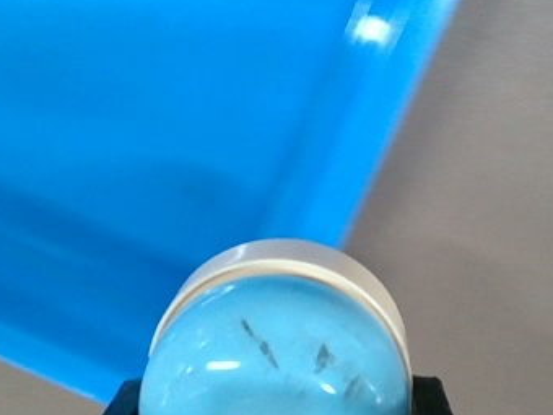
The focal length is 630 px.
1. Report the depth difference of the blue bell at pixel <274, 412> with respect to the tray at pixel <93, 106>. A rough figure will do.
-12 cm
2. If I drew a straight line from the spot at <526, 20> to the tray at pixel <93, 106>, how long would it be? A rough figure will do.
16 cm
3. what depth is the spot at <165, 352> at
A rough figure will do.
14 cm
